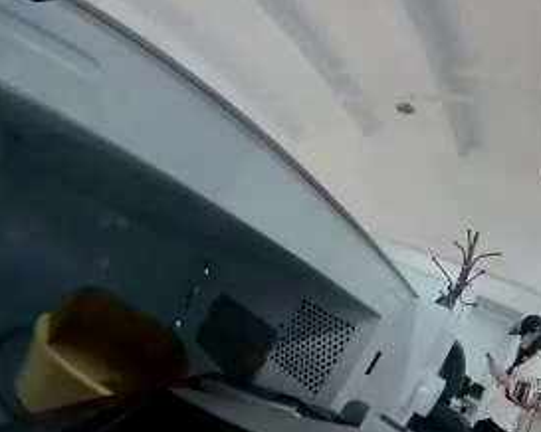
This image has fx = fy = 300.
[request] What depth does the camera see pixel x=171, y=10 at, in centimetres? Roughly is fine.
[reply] approximately 340 cm
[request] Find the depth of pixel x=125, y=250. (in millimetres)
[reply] approximately 329 mm
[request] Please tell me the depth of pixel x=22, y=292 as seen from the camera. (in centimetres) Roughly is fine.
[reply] approximately 24 cm
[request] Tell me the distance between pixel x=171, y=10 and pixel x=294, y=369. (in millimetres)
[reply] approximately 4366 mm
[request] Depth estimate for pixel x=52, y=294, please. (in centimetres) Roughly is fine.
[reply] approximately 27 cm
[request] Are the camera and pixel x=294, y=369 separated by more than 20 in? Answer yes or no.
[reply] no
